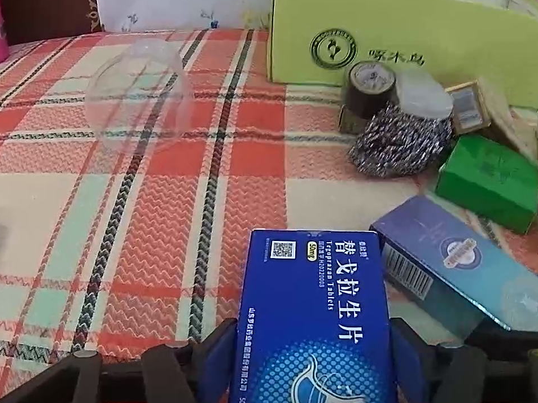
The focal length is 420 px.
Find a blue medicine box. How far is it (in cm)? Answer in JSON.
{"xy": [311, 376], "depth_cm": 12.5}
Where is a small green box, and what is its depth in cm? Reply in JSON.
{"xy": [484, 177], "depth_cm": 22.7}
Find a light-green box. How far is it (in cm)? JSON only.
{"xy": [453, 22], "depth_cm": 28.3}
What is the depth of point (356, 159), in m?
0.240
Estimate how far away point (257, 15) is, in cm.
42.2
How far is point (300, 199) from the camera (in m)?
0.229
